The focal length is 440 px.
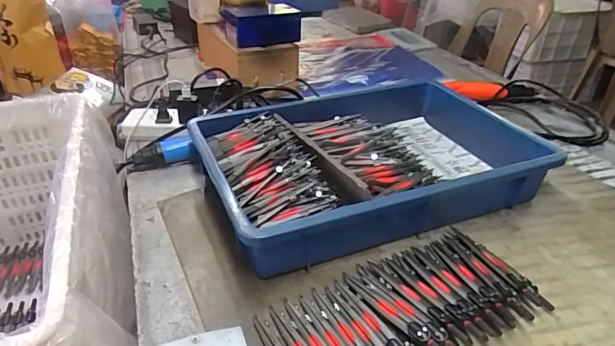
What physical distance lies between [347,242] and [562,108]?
23.41 inches

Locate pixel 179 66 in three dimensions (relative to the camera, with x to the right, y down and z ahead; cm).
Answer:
(-32.6, -27.0, 110.5)

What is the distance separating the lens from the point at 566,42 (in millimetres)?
2230

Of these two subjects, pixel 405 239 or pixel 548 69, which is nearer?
pixel 405 239

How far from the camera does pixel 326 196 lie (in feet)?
1.780

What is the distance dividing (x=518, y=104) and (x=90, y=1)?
3.566ft

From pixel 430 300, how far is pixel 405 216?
0.340 feet

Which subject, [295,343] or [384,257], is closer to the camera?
[295,343]

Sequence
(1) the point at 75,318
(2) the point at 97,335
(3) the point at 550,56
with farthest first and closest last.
(3) the point at 550,56
(2) the point at 97,335
(1) the point at 75,318

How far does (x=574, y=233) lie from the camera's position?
547 mm

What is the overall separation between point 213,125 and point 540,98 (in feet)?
2.082

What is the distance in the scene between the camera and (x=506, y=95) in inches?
33.81

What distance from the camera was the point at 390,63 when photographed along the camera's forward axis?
42.20 inches

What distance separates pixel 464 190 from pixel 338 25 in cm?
100.7

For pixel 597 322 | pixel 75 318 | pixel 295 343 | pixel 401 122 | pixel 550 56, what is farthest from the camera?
pixel 550 56

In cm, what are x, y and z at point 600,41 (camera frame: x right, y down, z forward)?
(135.6, -61.0, 207.6)

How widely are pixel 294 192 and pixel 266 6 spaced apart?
1.784 feet

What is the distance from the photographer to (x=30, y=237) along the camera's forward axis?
739mm

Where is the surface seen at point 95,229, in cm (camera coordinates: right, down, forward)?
(-22.2, 5.9, 45.0)

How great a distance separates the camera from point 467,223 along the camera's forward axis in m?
0.559

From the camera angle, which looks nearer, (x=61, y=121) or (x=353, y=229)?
(x=353, y=229)

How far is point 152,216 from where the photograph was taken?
56.0cm

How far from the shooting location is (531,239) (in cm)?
53.7
